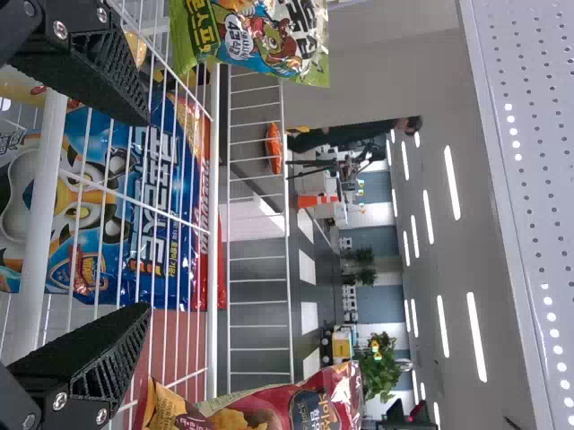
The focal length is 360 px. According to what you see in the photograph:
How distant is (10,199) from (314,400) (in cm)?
39.6

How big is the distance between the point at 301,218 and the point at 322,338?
236.2cm

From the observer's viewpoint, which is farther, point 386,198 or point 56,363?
point 386,198

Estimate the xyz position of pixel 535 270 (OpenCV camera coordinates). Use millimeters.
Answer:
(260, 62, 371)

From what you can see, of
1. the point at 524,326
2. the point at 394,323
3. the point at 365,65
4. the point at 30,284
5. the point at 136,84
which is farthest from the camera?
the point at 394,323

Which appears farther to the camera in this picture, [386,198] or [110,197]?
[386,198]

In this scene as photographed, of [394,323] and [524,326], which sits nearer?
[524,326]

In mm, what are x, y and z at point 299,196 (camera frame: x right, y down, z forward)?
(137, -276, 5970)

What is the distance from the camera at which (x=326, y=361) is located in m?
6.581

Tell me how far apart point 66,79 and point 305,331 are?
5686 millimetres

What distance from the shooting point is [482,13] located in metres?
0.445

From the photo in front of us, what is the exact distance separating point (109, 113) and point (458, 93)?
2225 millimetres

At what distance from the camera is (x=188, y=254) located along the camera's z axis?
0.425m

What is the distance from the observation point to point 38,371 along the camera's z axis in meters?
0.104

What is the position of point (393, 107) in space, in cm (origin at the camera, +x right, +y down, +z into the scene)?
(62.7, -64.7, 216.2)

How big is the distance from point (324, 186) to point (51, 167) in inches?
226.55

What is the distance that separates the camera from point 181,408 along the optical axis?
0.981ft

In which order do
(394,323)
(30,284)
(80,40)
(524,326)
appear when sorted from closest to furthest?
1. (80,40)
2. (30,284)
3. (524,326)
4. (394,323)

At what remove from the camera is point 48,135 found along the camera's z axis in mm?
222

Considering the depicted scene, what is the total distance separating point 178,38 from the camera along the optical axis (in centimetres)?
39.2

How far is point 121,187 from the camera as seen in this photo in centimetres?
41.8

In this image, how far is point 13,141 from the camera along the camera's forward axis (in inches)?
16.14

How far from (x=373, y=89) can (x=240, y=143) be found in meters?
1.158
